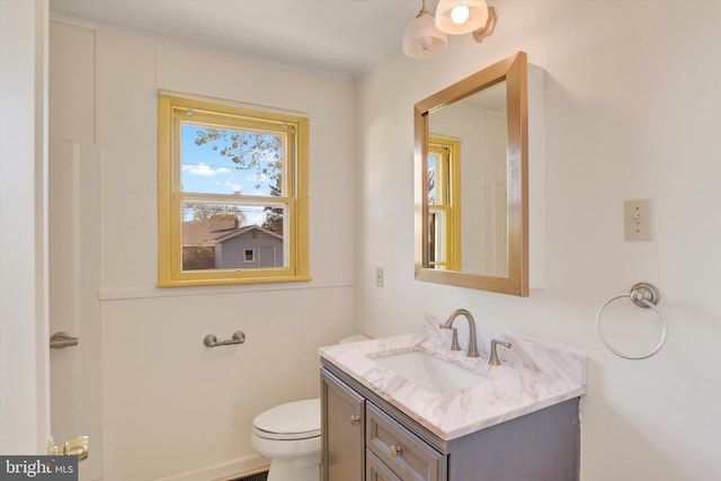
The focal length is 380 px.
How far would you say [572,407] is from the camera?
3.92 ft

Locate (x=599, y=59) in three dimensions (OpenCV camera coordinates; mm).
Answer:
(732, -555, 1147)

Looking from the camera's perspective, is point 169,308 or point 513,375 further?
point 169,308

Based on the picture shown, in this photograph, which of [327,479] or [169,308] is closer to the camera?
[327,479]

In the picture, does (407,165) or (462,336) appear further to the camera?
(407,165)

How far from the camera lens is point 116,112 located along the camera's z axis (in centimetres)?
188

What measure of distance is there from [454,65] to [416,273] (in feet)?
3.14

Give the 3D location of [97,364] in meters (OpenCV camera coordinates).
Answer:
(-1.29, 0.61, 1.84)

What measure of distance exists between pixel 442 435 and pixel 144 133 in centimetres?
196

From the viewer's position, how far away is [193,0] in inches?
65.4

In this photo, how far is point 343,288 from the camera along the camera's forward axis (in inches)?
97.7

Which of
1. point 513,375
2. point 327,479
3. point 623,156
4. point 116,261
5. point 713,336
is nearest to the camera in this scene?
point 713,336

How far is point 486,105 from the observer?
1433 millimetres

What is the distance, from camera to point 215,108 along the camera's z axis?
212 centimetres

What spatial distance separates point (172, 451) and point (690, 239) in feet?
7.89

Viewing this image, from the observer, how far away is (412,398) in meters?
1.14

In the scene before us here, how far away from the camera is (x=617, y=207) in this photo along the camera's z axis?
3.66 ft

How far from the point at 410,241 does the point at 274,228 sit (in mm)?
892

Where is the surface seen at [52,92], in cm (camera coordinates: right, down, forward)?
(-144, -69, 175)

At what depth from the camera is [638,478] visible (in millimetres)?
1067

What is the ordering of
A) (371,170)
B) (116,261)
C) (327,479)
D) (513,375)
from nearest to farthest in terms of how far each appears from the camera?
1. (513,375)
2. (327,479)
3. (116,261)
4. (371,170)

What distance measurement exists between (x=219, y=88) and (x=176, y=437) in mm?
1929

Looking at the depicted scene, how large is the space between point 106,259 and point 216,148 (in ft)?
2.73
